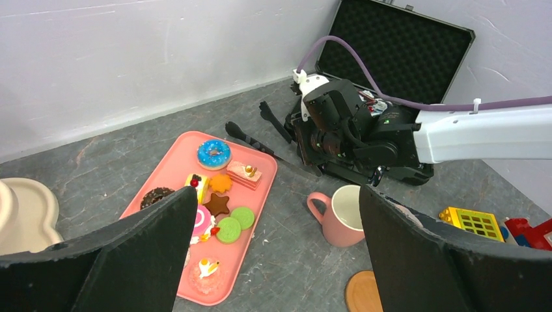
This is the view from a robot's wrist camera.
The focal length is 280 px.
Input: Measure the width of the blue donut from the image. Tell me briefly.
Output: Close to 6.5 centimetres.
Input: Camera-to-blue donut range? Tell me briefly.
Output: 56.7 centimetres.
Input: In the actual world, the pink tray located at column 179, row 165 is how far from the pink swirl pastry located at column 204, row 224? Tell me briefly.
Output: 15.8 centimetres
